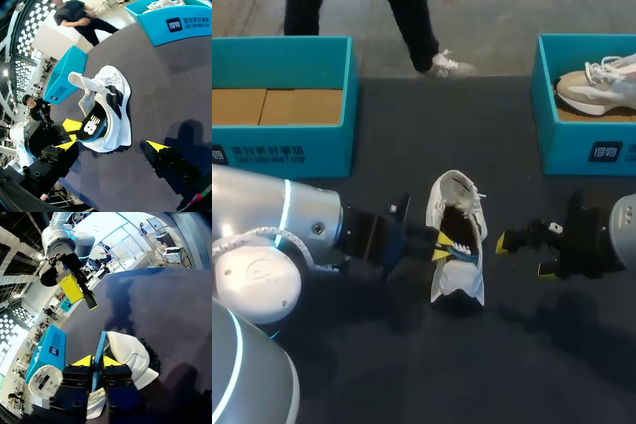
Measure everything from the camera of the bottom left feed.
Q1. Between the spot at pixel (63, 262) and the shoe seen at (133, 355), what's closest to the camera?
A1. Looks like the shoe seen at (133, 355).

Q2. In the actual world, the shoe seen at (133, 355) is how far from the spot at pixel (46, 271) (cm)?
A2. 23.5 centimetres or so.

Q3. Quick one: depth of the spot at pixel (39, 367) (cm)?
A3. The depth is 28.9 centimetres.

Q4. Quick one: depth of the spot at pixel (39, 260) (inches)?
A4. 189.0 inches from the camera.

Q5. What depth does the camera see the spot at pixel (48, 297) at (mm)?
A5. The camera is 6218 millimetres from the spot at pixel (48, 297).

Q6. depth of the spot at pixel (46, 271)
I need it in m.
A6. 0.160 metres or so.

